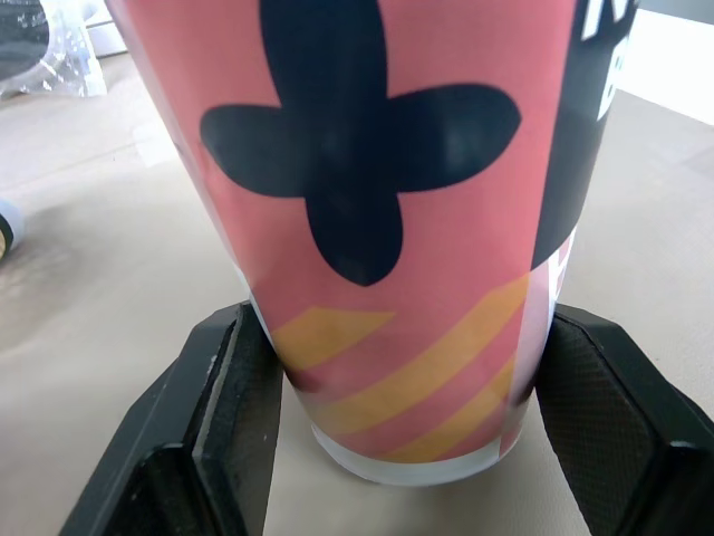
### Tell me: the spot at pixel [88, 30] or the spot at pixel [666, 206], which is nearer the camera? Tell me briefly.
the spot at pixel [666, 206]

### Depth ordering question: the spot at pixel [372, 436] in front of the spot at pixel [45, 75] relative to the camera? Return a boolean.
True

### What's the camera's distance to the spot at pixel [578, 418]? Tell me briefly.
About 72 millimetres.

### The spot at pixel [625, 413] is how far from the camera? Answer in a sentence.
That's 61 millimetres.

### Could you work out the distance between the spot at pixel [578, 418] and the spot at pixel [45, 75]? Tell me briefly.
Looks like 363 millimetres.

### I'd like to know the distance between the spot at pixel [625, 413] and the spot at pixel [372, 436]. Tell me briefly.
40 millimetres

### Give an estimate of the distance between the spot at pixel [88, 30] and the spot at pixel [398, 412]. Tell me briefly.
approx 372 millimetres

